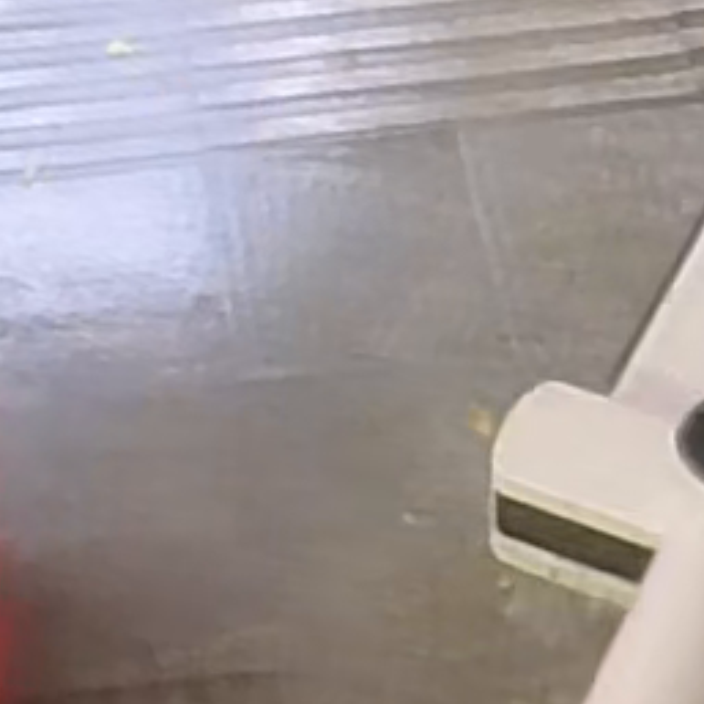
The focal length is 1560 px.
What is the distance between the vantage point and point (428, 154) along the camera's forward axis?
1918 millimetres

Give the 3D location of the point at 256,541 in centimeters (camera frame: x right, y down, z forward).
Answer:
(-9.7, 18.7, 157.1)

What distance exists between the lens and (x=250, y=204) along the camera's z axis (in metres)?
1.866

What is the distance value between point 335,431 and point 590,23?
737 mm

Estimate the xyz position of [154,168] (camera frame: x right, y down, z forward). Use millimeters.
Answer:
(-241, -224, 1879)

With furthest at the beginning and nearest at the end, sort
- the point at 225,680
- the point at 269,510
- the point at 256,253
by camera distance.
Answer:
1. the point at 256,253
2. the point at 269,510
3. the point at 225,680

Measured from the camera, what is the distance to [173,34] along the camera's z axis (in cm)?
201.0

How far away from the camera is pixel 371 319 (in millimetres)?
1779

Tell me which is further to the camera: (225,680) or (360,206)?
(360,206)

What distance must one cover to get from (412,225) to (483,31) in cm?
31.6

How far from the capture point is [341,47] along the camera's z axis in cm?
200.0

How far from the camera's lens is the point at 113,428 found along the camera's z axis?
1.652 metres

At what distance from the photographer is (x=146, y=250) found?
181.2 cm

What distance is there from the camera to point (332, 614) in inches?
60.78

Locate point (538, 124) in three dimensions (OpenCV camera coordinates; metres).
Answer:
(0.230, -0.282, 1.933)

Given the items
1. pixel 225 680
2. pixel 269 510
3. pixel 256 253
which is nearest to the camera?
pixel 225 680

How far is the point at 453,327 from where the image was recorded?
5.828 feet

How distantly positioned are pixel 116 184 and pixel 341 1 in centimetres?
42.4

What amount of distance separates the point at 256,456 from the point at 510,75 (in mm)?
652

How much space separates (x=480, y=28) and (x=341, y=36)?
18.1 cm

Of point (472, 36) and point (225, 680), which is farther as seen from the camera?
point (472, 36)

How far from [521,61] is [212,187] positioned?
433mm

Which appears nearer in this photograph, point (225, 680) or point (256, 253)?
point (225, 680)
